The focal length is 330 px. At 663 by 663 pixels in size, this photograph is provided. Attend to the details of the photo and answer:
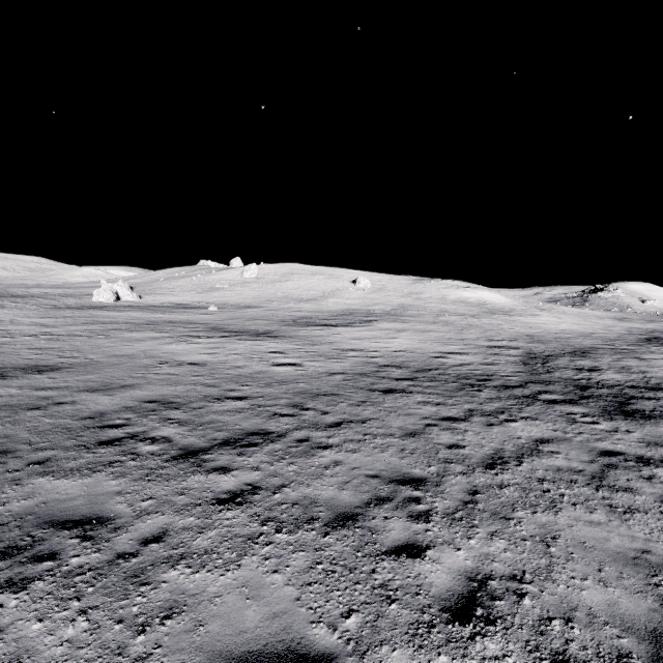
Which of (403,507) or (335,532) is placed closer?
(335,532)

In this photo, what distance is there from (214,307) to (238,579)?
42.5m

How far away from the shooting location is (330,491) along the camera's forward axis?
652 centimetres

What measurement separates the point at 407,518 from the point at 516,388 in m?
10.8

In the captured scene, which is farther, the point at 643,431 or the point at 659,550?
the point at 643,431

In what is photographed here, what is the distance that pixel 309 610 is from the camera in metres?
4.08

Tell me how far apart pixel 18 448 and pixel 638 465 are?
581 inches

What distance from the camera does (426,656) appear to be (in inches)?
142

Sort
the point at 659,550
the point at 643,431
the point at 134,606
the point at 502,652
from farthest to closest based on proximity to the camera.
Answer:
the point at 643,431
the point at 659,550
the point at 134,606
the point at 502,652

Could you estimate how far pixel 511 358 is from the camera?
2119cm

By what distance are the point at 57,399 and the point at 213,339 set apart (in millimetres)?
12578

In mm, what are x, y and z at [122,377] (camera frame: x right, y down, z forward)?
(-8702, 1922, 13820)

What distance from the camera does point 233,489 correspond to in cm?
646

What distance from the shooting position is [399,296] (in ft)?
205

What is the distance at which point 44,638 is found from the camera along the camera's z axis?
12.0 ft

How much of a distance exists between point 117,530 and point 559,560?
6860 millimetres

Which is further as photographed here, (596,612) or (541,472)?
(541,472)

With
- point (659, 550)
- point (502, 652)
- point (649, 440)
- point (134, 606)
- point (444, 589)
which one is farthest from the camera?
point (649, 440)

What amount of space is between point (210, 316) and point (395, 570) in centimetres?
3570

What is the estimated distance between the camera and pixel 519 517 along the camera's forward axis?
5.96 meters

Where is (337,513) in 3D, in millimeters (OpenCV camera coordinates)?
(101, 3228, 5887)

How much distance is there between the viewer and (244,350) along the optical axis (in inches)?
794

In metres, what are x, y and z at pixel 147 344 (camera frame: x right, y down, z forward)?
(-11.55, 0.81, 20.83)
